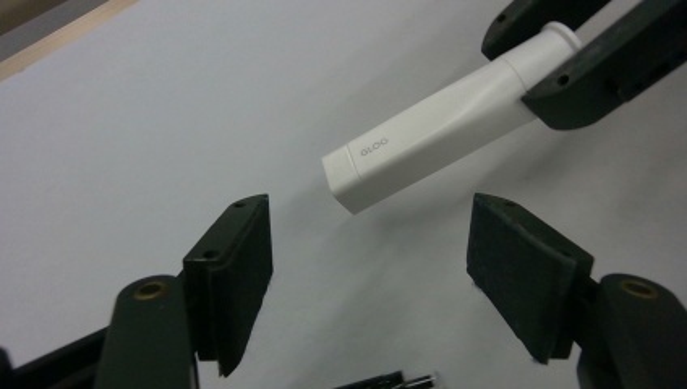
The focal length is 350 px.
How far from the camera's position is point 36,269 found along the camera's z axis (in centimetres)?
17.9

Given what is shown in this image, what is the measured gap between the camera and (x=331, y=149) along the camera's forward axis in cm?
18.8

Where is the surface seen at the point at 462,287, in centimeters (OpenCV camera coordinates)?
(4.6, 3.6, 13.7)

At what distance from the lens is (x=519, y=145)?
0.549 ft

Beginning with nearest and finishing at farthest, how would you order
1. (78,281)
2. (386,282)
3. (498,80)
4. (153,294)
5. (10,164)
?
(153,294) → (498,80) → (386,282) → (78,281) → (10,164)

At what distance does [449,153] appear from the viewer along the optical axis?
12.2 centimetres

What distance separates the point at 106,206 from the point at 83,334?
0.070 m

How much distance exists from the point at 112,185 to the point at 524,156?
0.729 ft

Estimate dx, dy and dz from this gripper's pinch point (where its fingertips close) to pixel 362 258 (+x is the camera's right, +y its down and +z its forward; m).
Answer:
(-0.002, 0.020, 0.038)

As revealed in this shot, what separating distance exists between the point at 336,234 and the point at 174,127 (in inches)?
5.31

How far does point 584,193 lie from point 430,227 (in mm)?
66

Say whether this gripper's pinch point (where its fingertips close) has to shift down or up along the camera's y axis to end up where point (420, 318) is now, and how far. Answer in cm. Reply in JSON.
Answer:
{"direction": "down", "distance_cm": 4.0}

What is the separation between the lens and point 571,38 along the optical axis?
0.346 ft

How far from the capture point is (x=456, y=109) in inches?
4.57

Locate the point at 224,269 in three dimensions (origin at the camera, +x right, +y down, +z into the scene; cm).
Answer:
(-2.4, 1.5, 7.0)

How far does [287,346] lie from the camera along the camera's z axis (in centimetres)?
13.7

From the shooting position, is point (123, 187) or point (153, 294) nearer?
point (153, 294)

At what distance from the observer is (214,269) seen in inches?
2.73

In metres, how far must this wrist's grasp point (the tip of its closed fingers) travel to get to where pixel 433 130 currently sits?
0.036

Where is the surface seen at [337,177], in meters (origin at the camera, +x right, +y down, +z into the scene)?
(-0.002, -0.006, 0.119)

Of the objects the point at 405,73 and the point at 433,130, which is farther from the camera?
the point at 405,73

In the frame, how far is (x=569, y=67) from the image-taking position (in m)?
0.101

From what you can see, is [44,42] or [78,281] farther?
[44,42]

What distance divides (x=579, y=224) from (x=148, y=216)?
0.204 meters

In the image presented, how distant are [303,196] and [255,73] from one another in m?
0.110

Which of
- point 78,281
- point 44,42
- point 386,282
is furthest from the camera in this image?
point 44,42

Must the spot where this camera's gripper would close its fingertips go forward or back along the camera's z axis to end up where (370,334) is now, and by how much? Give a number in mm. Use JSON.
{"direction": "forward", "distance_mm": 20}
